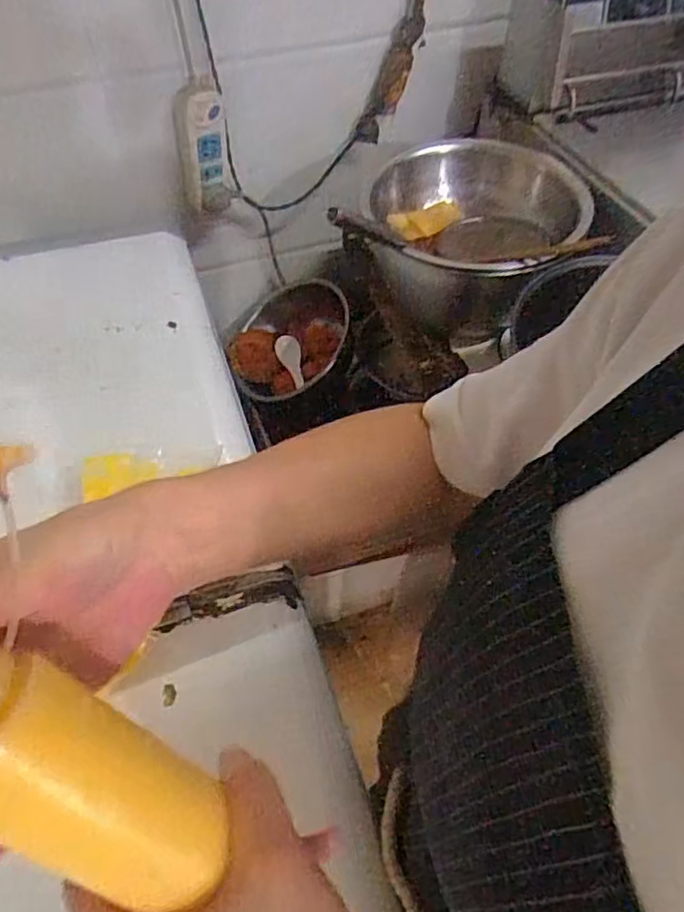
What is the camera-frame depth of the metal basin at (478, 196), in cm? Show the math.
Opposite edges: (369, 193), (593, 220)
True size across the line of sight ≈ 27.5 cm
Size in pixels = sqrt((593 - 369)^2 + (220 - 193)^2) = 226 px
Focal length ≈ 640 px
Distance from the camera = focal length * true size / size in pixels = 640 * 27.5 / 226 = 77.9 cm
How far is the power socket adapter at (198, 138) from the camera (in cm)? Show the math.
Opposite edges: (195, 79), (209, 213)
True size across the line of sight ≈ 18.6 cm
Size in pixels = sqrt((209 - 195)^2 + (213 - 79)^2) = 135 px
Distance from the camera = focal length * true size / size in pixels = 640 * 18.6 / 135 = 88.2 cm
